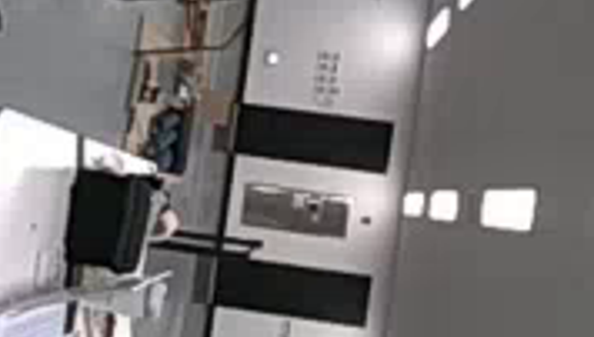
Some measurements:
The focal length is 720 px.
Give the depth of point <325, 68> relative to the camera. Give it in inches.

312.8 inches.

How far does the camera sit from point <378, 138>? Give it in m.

About 7.986 meters.

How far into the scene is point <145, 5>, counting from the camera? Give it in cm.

Close to 473.8 centimeters.

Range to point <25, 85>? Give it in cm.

About 299.3 centimeters.

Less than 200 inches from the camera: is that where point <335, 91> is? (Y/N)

N

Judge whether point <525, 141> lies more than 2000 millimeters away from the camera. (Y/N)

Y

